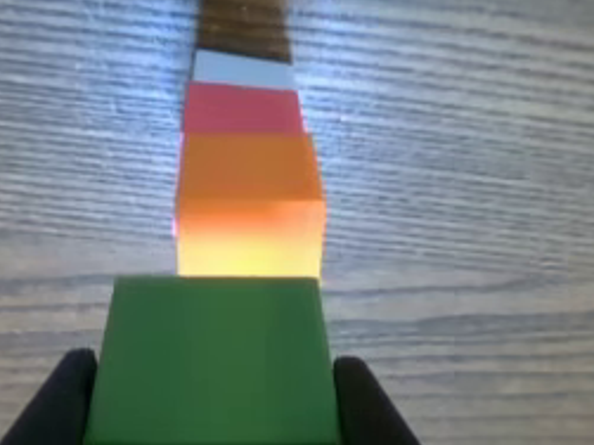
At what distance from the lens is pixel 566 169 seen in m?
0.225

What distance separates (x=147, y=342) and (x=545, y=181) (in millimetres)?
165

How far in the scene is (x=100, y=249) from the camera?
22.7cm

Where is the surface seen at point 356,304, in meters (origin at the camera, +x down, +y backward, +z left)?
(0.025, -0.244, -0.018)

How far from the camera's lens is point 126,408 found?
0.080m

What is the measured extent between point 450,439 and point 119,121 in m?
0.160

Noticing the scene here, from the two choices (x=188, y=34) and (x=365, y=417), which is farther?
(x=188, y=34)

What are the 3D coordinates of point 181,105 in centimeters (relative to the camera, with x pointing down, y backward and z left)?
(-3.2, -20.5, 3.1)

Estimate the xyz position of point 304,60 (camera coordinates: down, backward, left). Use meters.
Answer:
(-0.042, -0.201, -0.002)

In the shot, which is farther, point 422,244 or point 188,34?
point 422,244

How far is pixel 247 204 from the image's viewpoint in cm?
13.5

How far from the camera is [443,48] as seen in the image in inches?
7.98

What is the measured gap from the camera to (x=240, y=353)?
0.289 ft

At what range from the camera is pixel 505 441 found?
28.1 cm

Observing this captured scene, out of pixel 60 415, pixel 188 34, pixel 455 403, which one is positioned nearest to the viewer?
pixel 60 415

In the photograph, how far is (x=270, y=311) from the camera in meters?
0.094

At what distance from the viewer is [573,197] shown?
23.0cm

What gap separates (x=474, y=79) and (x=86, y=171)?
0.356 ft

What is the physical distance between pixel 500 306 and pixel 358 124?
0.258 feet

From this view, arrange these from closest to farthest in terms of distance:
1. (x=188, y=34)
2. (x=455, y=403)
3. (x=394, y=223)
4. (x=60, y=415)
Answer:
1. (x=60, y=415)
2. (x=188, y=34)
3. (x=394, y=223)
4. (x=455, y=403)

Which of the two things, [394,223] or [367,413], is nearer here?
[367,413]

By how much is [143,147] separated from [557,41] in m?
0.113

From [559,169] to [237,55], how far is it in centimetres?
9.7
